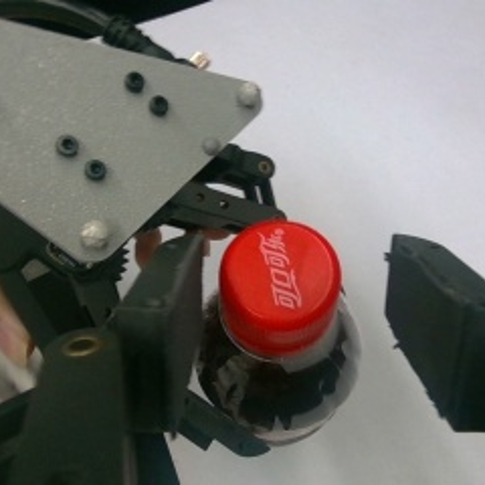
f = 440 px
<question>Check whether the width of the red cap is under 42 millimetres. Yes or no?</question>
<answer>yes</answer>
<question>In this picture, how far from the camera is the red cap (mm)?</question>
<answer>About 90 millimetres.</answer>
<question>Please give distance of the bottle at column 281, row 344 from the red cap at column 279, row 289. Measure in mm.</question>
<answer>The distance is about 13 millimetres.</answer>
